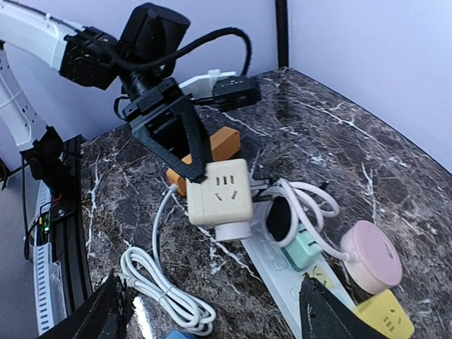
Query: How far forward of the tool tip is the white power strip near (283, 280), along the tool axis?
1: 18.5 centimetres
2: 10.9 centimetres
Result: 2
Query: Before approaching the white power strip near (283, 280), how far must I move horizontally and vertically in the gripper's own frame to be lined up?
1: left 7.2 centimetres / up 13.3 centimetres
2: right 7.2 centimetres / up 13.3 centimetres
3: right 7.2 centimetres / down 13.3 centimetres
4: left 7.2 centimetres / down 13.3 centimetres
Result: 3
